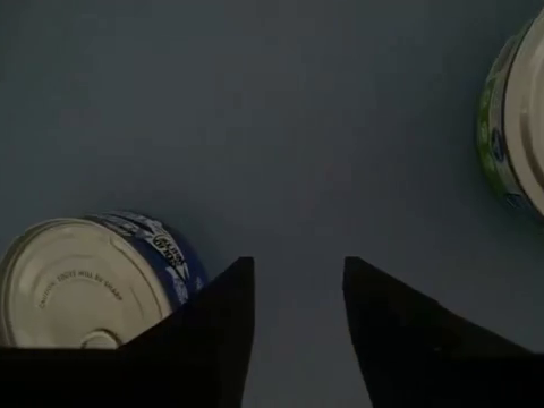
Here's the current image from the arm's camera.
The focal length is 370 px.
Q1. I need the actual distance from the blue-labelled tin at pixel x=92, y=285 to pixel x=17, y=35, not the on-screen one.
A1. 13 cm

Q2. In this image, which is closer: the blue-labelled tin at pixel x=92, y=285 or pixel x=6, y=156?
A2. The blue-labelled tin at pixel x=92, y=285

Q3. What distance separates pixel x=5, y=88 from the camera?
A3. 17 cm

Q4. When you look at this photo, can you tell me which of the two, pixel x=17, y=35 or pixel x=228, y=26, is positioned farther away from the camera that took it?
A4. Pixel x=17, y=35

Q5. Not the pixel distance, the real one: how far is pixel x=528, y=262 from pixel x=5, y=88?
A5. 23 cm

